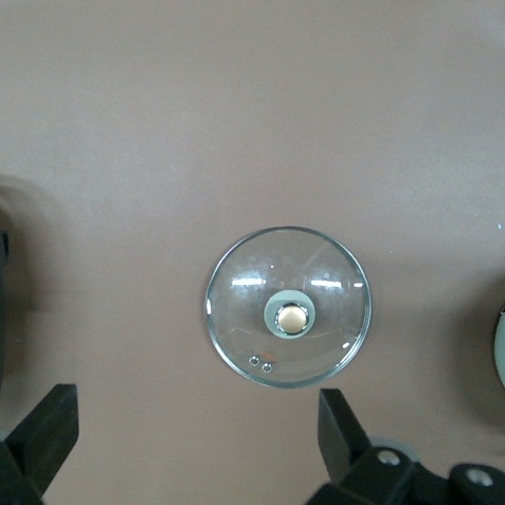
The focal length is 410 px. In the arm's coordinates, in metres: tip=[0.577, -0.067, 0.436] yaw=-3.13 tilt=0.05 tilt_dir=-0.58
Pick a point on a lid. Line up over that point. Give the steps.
Lid: at (287, 307)
Where the gripper would land: (230, 279)
Error right in the picture ≈ 0.077 m
Error up in the picture ≈ -0.031 m
Picture right, in the arm's axes = (cos(yaw), sin(yaw)) = (cos(-3.13), sin(-3.13)) = (-1.000, -0.012)
Picture up, in the arm's axes = (-sin(yaw), cos(yaw)) = (0.012, -1.000)
Move = error right · picture right + error up · picture up = 0.077 · (-1.000, -0.012) + (-0.031) · (0.012, -1.000) = (-0.077, 0.030) m
Target = tip + move = (0.577, -0.067) + (-0.077, 0.030) = (0.500, -0.037) m
Distance to move = √((-0.077)² + 0.030²) = 0.083 m
Lined up before moving (within 0.02 m)? 0.083 ≥ 0.02, so no
